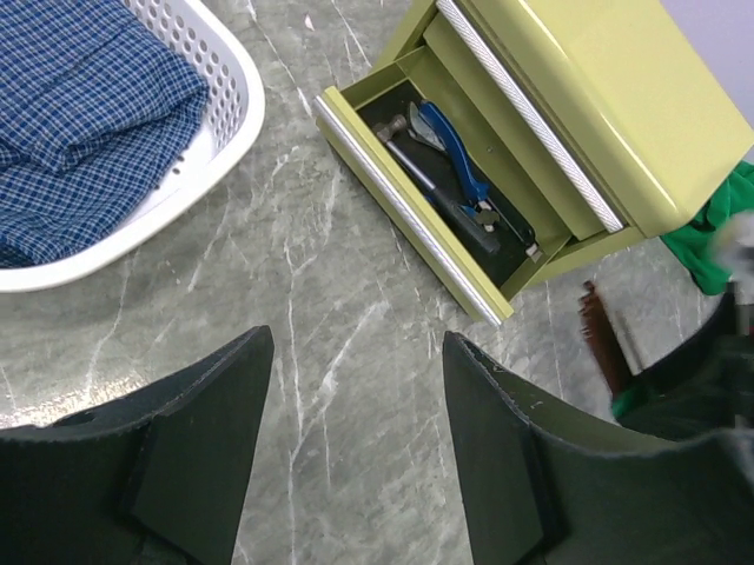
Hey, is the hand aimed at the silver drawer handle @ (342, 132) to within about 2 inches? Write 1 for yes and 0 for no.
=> 0
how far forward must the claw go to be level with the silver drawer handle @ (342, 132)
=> Roughly 25.5 centimeters.
